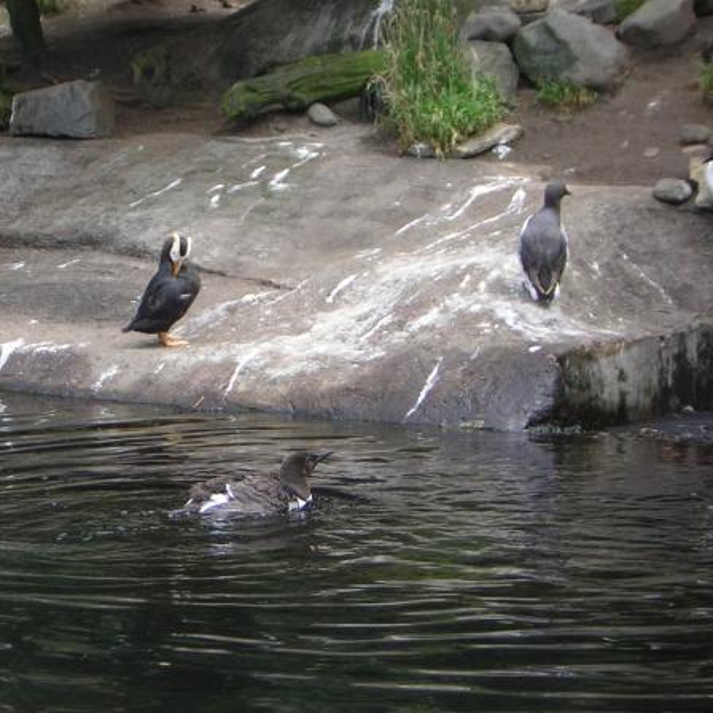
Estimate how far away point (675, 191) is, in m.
10.357
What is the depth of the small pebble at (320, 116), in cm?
1105.0
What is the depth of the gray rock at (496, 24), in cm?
1320.0
